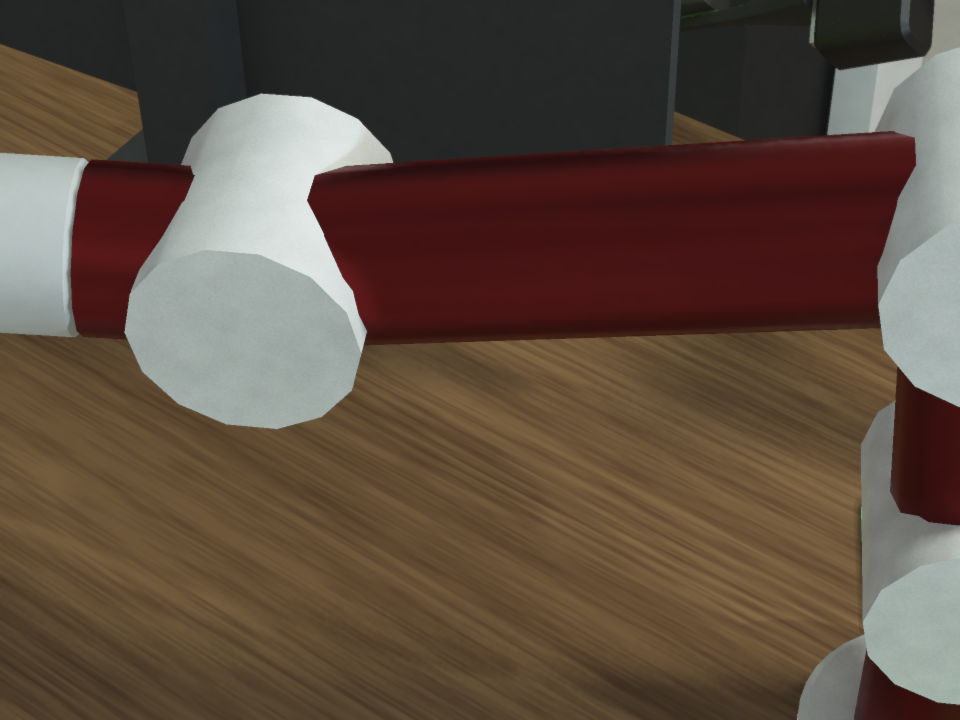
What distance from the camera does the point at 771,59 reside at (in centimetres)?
239.1

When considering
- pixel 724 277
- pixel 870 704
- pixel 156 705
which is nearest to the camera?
pixel 724 277

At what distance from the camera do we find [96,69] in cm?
113.9

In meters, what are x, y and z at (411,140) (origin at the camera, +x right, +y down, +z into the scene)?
(-0.036, -0.114, 1.043)

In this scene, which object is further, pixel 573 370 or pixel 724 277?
pixel 573 370

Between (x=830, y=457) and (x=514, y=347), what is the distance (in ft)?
0.609

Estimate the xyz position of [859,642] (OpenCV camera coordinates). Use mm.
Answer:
(172, 128, 909)

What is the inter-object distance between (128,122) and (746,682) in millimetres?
568

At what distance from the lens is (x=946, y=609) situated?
753mm

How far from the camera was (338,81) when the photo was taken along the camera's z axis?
104.4 cm

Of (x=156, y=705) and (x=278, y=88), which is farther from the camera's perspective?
(x=278, y=88)

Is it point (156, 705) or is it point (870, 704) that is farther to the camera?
point (156, 705)

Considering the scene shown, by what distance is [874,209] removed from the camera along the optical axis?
66.9 cm

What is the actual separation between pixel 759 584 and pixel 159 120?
409 mm

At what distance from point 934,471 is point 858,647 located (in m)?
0.195

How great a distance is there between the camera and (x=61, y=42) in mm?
1141

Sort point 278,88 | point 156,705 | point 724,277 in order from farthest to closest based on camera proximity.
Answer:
point 278,88
point 156,705
point 724,277

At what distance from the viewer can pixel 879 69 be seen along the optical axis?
2.486 m

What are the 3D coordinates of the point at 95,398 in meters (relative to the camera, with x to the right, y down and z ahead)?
(-0.208, 0.021, 1.087)

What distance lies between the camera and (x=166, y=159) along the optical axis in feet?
3.651

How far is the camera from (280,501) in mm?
1029

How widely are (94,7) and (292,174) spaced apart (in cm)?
40.9

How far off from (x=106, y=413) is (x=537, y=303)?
0.429 metres
